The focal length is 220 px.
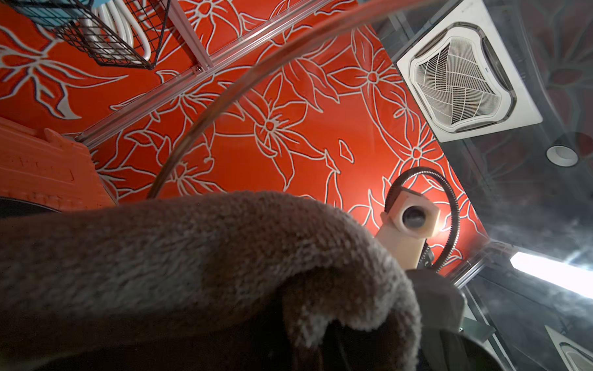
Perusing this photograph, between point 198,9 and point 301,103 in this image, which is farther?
point 301,103

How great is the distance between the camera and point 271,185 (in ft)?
2.341

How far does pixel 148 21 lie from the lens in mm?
442

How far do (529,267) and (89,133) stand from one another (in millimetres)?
1307

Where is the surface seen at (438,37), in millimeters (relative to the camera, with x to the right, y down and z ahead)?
(1107, -1081, 1617)

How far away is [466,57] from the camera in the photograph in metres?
1.500

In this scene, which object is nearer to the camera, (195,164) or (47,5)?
(47,5)

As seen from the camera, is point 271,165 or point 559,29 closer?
point 271,165

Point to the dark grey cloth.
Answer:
(193, 257)

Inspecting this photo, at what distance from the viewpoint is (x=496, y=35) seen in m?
1.291

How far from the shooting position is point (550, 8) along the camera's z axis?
1.357 metres

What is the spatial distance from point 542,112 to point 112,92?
2.284 meters

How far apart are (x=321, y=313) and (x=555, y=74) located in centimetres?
231.2

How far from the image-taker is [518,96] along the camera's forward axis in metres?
1.356

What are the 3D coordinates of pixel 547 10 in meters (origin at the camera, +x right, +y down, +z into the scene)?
(1.701, -1.114, 1.355)

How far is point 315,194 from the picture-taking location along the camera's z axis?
2.378 ft

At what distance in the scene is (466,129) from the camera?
1805mm

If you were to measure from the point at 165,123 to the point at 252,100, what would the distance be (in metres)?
0.267
